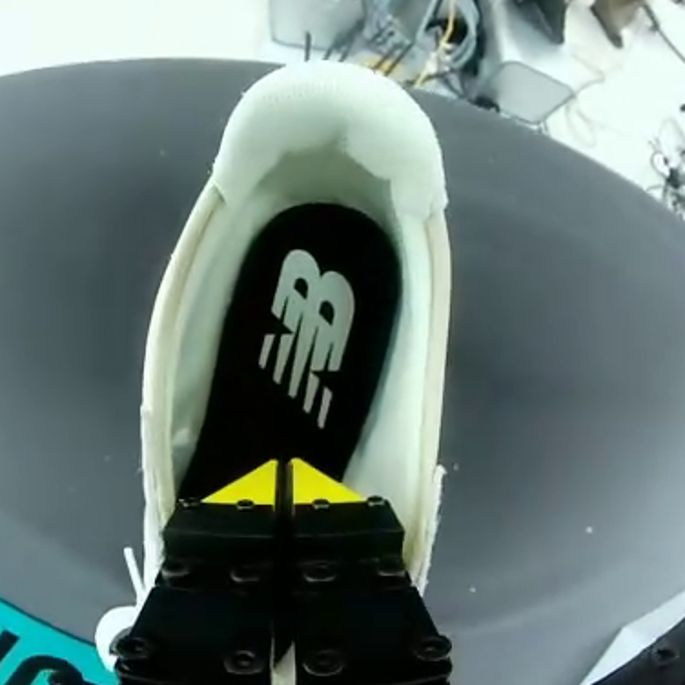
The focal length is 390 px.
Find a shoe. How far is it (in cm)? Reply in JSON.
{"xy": [296, 343], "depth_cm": 12.9}
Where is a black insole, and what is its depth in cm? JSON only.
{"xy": [316, 294], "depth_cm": 12.7}
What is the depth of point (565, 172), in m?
0.178
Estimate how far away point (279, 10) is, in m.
0.679
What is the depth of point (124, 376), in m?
0.176
